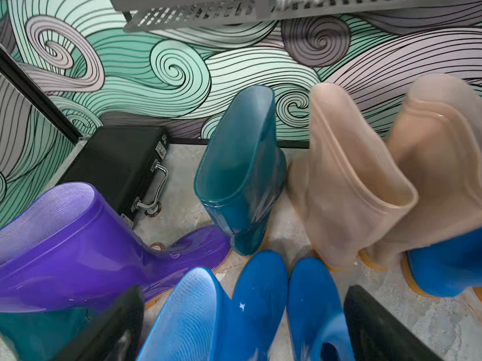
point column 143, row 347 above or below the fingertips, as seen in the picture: Below.
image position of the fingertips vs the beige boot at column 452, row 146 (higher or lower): Lower.
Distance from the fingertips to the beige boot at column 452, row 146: 237 mm.
